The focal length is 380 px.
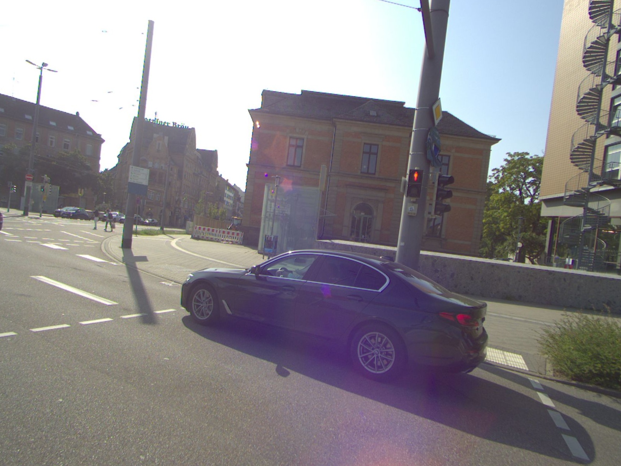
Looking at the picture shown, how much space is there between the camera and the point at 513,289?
1459 centimetres

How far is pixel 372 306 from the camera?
4720mm

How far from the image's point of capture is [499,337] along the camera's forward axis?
475 centimetres

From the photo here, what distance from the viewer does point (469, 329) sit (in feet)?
14.1

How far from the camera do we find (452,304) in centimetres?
439

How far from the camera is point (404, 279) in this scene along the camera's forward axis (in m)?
4.75

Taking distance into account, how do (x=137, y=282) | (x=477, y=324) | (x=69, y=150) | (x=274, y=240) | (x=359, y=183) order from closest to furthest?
(x=477, y=324) → (x=137, y=282) → (x=274, y=240) → (x=359, y=183) → (x=69, y=150)

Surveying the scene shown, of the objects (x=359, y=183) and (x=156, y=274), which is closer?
(x=156, y=274)

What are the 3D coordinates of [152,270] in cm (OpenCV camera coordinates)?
(-510, 117, 1206)

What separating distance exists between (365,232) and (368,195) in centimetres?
292

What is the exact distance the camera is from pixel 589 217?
32.2m

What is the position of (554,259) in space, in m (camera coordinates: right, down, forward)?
(22.00, 2.35, 35.79)

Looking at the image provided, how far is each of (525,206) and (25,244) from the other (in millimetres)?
62790

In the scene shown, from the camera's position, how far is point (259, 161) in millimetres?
32264

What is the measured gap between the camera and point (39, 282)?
305 inches

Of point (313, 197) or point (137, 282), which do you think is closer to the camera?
point (137, 282)

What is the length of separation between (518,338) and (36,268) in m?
11.4

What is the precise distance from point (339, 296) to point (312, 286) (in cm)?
42

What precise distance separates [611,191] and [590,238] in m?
3.74

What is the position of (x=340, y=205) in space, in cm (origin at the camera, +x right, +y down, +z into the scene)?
(240, -214, 3164)

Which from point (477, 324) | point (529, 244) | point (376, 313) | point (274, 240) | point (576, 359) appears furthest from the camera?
point (529, 244)

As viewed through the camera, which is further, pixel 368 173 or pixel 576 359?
pixel 368 173

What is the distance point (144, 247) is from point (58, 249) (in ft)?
17.8
